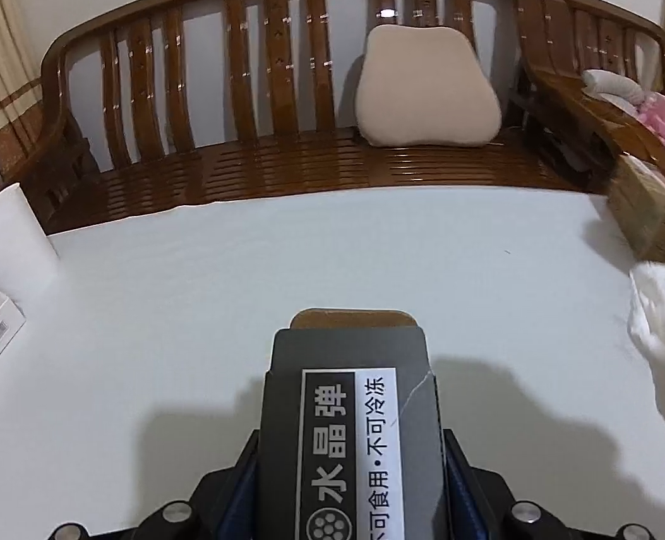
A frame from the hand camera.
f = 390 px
Input: Judging by depth only, is the beige cushion near (424, 87) nearer to the viewer than the white table near (293, 270)? Format: JSON
Output: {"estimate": false}
Input: Compute the depth of the wooden bench near (293, 156) in camera coordinates. Use cm. Format: JSON
Output: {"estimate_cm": 106.6}
Input: Estimate how far from the lens the cardboard box near (652, 211) is. Use cm. Format: JSON
Output: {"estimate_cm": 31.0}
Input: what's the real distance the beige cushion near (424, 87) to the wooden bench near (293, 156)
Use cm. Format: JSON
Output: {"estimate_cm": 41.5}
Input: how far is it the white table near (293, 270) to the dark grey box near (353, 483)
Use cm. Format: JSON
Output: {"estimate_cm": 28.6}
Input: Which one is deeper in the image, the spot at pixel (269, 199) or the dark grey box near (353, 483)? Format: JSON
Output: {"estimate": "spot at pixel (269, 199)"}
